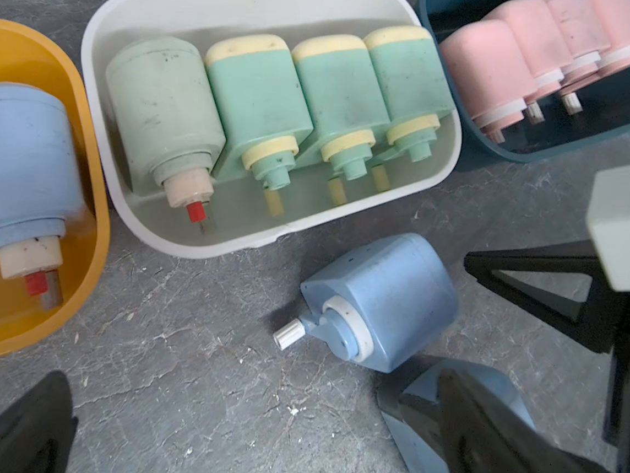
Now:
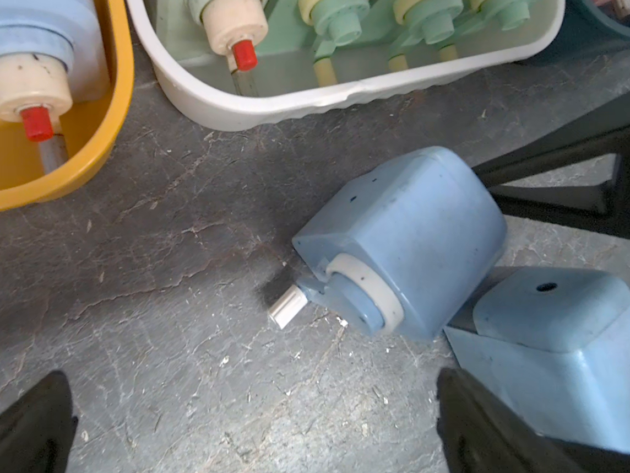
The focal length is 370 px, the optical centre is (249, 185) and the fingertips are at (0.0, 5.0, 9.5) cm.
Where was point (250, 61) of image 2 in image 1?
[201, 216]
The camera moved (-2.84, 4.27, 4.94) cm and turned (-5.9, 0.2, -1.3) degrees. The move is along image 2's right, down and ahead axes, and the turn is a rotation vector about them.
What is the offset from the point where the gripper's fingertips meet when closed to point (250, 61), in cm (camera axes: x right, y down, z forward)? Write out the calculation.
In image 1: (201, 216)
Lens distortion: small, but non-square pixels can throw off triangulation
Depth by eye ~ 15.2 cm
Right of the camera ~ 0.0 cm
Down from the camera ~ -4.8 cm
From the fingertips = (right, down, depth) - fingertips = (0.0, -4.8, 15.2) - (0.0, 5.0, 9.5) = (0.0, -9.8, 5.7) cm
Between the fingers? no
